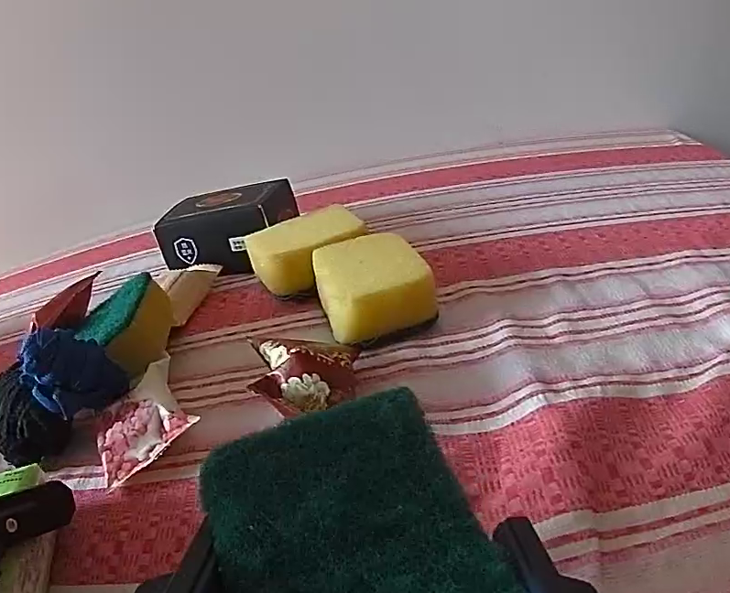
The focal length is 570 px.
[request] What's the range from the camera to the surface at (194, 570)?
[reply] 9.0 cm
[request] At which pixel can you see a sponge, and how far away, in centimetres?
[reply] (357, 566), 9.4 cm
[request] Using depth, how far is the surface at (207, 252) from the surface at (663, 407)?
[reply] 30.0 cm
